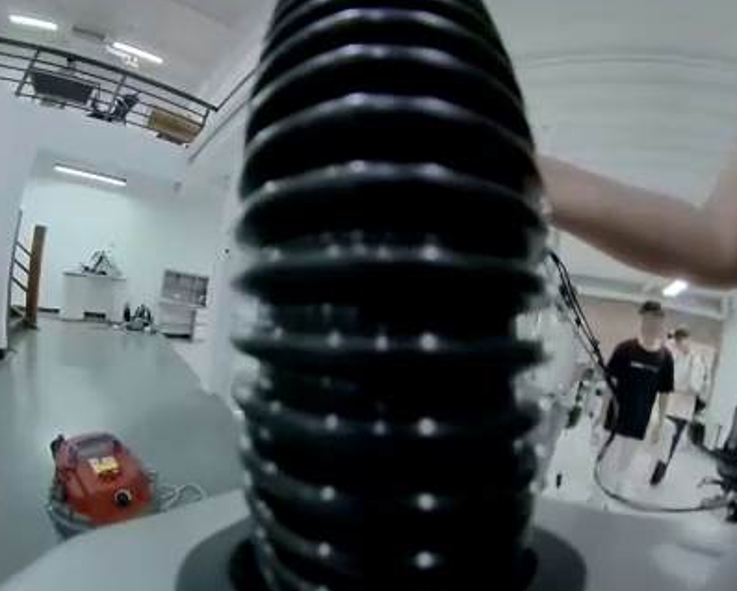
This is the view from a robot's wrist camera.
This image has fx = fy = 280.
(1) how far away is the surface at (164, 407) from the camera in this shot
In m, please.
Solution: ~1.63 m
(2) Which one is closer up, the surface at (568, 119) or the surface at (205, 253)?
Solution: the surface at (568, 119)
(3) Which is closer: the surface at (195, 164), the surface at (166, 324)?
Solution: the surface at (195, 164)
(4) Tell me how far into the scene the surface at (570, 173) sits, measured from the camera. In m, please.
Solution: ~0.21 m
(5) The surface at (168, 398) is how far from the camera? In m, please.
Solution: ~1.79 m
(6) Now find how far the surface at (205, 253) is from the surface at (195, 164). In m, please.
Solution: ~2.19 m
